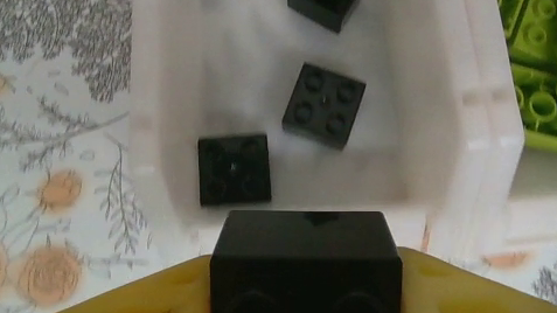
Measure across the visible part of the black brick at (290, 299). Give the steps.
Actual span ≈ 3.1 cm
Edges: (210, 299), (401, 299)
Span in the image = 401 − 210 = 191 px
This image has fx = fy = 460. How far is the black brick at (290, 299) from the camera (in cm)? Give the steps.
Depth = focal length × actual span / span in the image = 460 × 3.1 / 191 = 7.5 cm
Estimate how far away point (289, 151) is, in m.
0.227
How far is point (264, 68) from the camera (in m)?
0.238
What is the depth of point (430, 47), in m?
0.177
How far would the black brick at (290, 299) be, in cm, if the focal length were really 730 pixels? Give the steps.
Depth = focal length × actual span / span in the image = 730 × 3.1 / 191 = 11.8 cm
